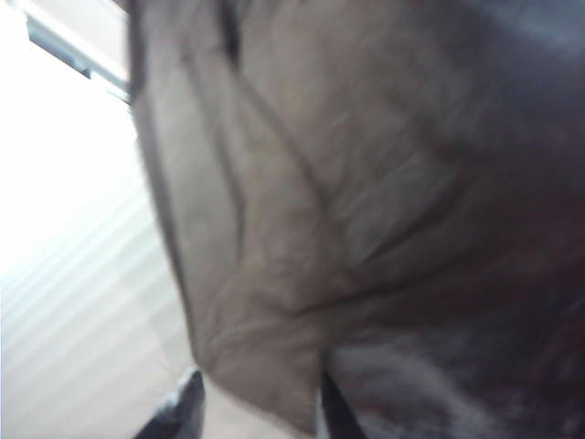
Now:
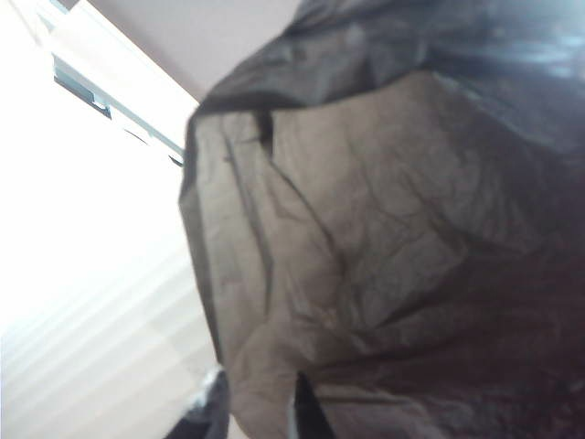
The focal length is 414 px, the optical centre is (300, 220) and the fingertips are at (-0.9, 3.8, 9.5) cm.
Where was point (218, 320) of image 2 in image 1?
[184, 267]
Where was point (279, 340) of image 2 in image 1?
[253, 289]
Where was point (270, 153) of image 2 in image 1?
[237, 67]
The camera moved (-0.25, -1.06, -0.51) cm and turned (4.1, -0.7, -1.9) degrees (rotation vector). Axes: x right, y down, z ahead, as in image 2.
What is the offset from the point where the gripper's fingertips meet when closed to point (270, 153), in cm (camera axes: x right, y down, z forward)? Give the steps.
Match in image 1: (237, 67)
Lens distortion: small
Without the rotation = (237, 67) rotated by (-4.1, 0.7, 1.9) degrees = (248, 98)
Shift in y = 98 - 153 = -55 px
Pixels from centre = 98 - 220 = -122 px
Depth = (focal length · move down - pixels from centre · move ahead) / shift = (414 · (-1.06) - (-122) · (-0.51)) / (-55) = (-438.84 - 62.22) / (-55) = -501.06 / (-55) = 9.1 cm
Right of the camera = (x - centre x) · depth / focal length = (270 - 300) · 9.1 / 414 = -0.7 cm
Down from the camera = (y - centre y) · depth / focal length = (153 - 220) · 9.1 / 414 = -1.5 cm
Offset = (right, down, depth) - fingertips = (-0.7, -1.5, 9.1) - (-0.9, 3.8, 9.5) = (0.2, -5.3, -0.4) cm
Between the fingers? no
